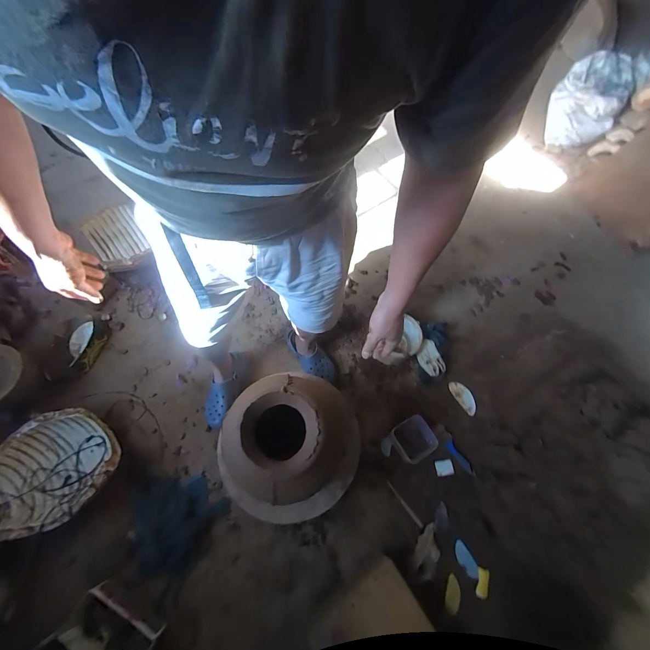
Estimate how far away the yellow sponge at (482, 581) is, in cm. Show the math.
Edge pixels: (483, 568), (481, 599)
Real span ≈ 9.7 cm
Apparent span = √((483 - 481)² + (599 - 568)²) = 31 px
Focal length ≈ 310 px
Distance from the camera = focal length × real span / apparent span = 310 × 9.7 / 31 = 97.0 cm
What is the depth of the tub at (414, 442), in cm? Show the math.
Edge pixels: (402, 421), (426, 457)
Real span ≈ 15.7 cm
Apparent span = √((426 - 402)² + (457 - 421)²) = 43 px
Distance from the camera = focal length × real span / apparent span = 310 × 15.7 / 43 = 113.2 cm
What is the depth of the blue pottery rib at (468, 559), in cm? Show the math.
Edge pixels: (455, 542), (478, 578)
Real span ≈ 13.9 cm
Apparent span = √((478 - 455)² + (578 - 542)²) = 43 px
Distance from the camera = focal length × real span / apparent span = 310 × 13.9 / 43 = 100.2 cm
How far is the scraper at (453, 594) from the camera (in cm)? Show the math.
Edge pixels: (454, 574), (451, 615)
Real span ≈ 13.1 cm
Apparent span = √((454 - 451)² + (615 - 574)²) = 41 px
Distance from the camera = focal length × real span / apparent span = 310 × 13.1 / 41 = 99.0 cm
